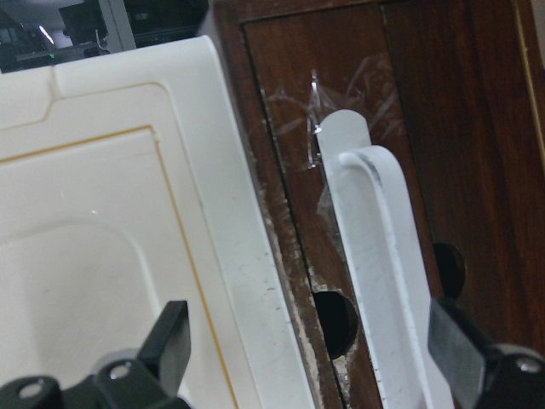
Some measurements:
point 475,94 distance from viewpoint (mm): 248
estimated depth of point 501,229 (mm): 259
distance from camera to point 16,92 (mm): 167
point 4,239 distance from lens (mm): 169
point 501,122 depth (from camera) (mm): 256
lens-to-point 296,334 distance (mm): 214
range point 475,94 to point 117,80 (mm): 208
